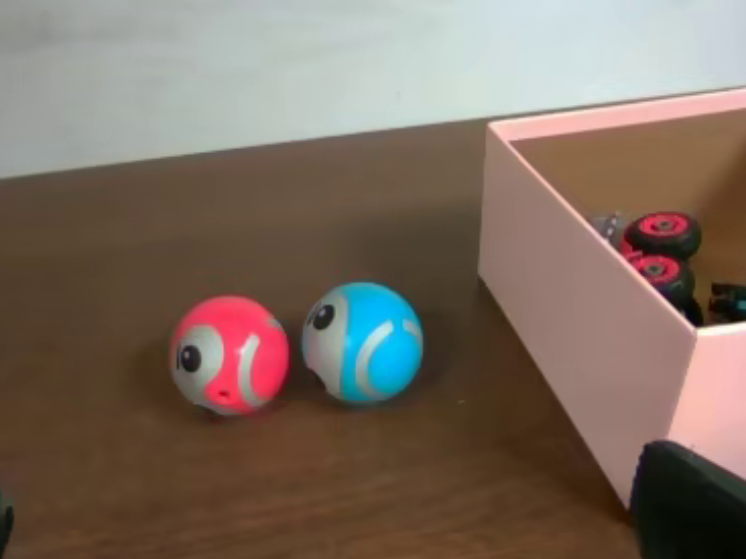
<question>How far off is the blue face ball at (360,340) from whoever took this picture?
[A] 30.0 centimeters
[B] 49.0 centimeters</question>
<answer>A</answer>
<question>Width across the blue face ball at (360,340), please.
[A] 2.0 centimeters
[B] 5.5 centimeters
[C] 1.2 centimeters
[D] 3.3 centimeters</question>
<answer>B</answer>
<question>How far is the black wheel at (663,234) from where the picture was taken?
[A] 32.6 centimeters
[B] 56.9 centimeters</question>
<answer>A</answer>
